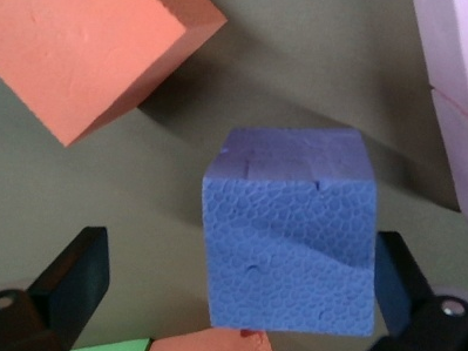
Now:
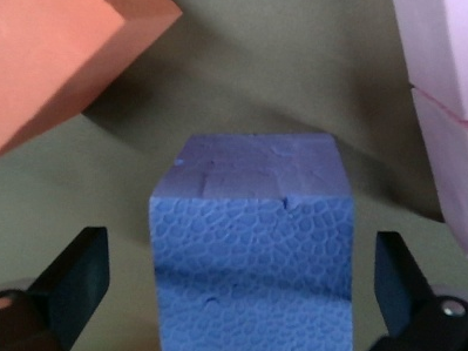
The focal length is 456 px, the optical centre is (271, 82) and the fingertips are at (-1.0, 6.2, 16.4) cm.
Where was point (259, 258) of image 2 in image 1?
[294, 232]
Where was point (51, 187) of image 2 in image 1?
[111, 170]
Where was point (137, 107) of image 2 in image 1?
[186, 103]
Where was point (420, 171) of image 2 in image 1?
[439, 164]
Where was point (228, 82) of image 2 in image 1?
[266, 82]
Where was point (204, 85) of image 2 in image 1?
[245, 83]
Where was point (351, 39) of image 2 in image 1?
[377, 44]
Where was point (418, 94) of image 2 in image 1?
[436, 94]
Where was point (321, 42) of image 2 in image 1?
[350, 47]
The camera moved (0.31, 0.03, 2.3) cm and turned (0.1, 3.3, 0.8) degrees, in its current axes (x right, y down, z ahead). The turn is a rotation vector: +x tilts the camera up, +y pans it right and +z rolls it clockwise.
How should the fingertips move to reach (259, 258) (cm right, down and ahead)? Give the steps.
In image 1: (294, 232)
Lens distortion: small
With the camera's turn undone = (294, 232) rotated by (-0.1, -3.3, -0.8) degrees = (270, 233)
Disparity in y = 233 - 258 = -25 px
Pixels from centre = 233 - 82 = 151 px
Depth = (focal length * move down - pixels from centre * move ahead) / disparity = (456 * 0.03 - 151 * 2.3) / (-25) = (13.68 - 347.3) / (-25) = -333.62 / (-25) = 13.3 cm
Right of the camera = (x - centre x) * depth / focal length = (259 - 271) * 13.3 / 456 = -0.4 cm
Down from the camera = (y - centre y) * depth / focal length = (258 - 82) * 13.3 / 456 = 5.1 cm
From the fingertips = (right, down, depth) - fingertips = (-0.4, 5.1, 13.3) - (-1.0, 6.2, 16.4) = (0.6, -1.1, -3.1) cm
Between the fingers? maybe
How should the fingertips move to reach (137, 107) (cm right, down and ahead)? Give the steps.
In image 1: (186, 103)
Lens distortion: small
With the camera's turn undone = (186, 103) rotated by (-0.1, -3.3, -0.8) degrees = (159, 105)
Disparity in x = 159 - 137 = 22 px
Pixels from centre = 159 - 271 = -112 px
Depth = (focal length * move right - pixels from centre * move ahead) / disparity = (456 * 0.31 - (-112) * 2.3) / 22 = (141.36 - (-257.6)) / 22 = 398.96 / 22 = 18.1 cm
Right of the camera = (x - centre x) * depth / focal length = (137 - 271) * 18.1 / 456 = -5.3 cm
Down from the camera = (y - centre y) * depth / focal length = (107 - 82) * 18.1 / 456 = 1.0 cm
From the fingertips = (right, down, depth) - fingertips = (-5.3, 1.0, 18.1) - (-1.0, 6.2, 16.4) = (-4.3, -5.2, 1.7) cm
Between the fingers? no
